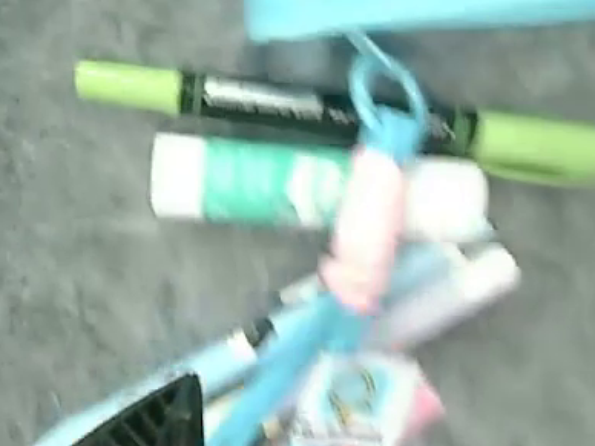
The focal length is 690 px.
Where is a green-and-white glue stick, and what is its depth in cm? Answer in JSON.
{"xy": [207, 180], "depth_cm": 17.6}
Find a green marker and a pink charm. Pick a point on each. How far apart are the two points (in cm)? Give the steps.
Green marker: at (522, 149), depth ≈ 17.8 cm
Pink charm: at (368, 226), depth ≈ 16.9 cm
Offset in the image plane ≈ 4.5 cm
Depth offset = 17.8 − 16.9 = 0.9 cm
Distance = √(offset in the image plane² + depth offset²) = √(4.5² + 0.9²) = 4.6 cm
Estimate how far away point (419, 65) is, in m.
0.181
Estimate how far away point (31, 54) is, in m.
0.179
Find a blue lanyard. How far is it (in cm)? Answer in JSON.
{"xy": [330, 328], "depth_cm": 18.1}
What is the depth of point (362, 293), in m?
0.172
